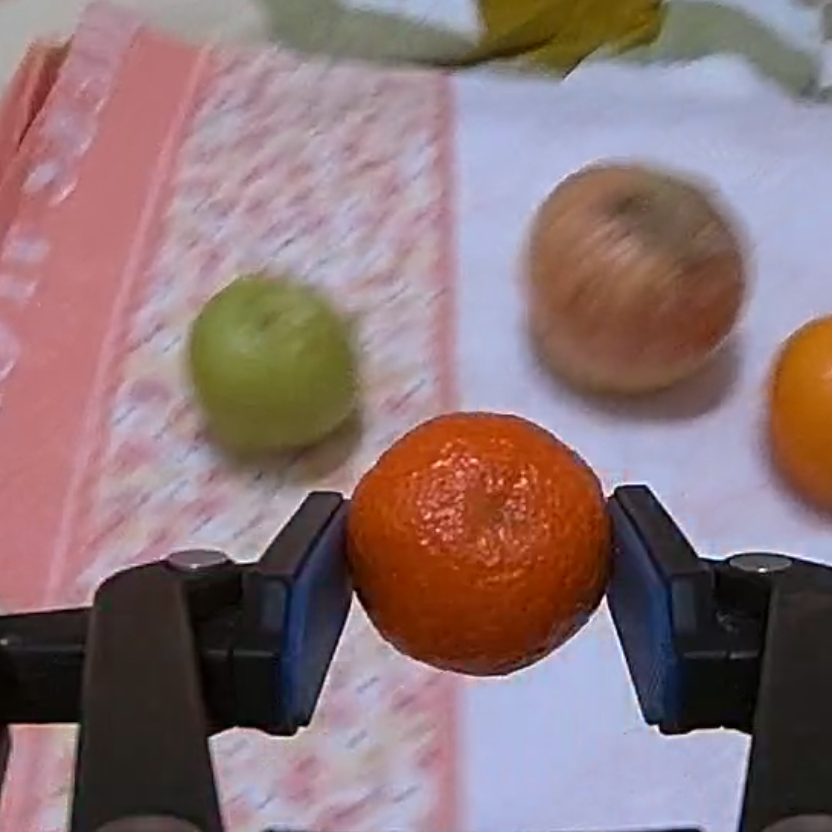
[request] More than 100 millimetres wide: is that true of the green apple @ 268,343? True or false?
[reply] False.
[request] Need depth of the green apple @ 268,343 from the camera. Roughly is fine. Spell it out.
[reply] Three hundred eighteen millimetres.
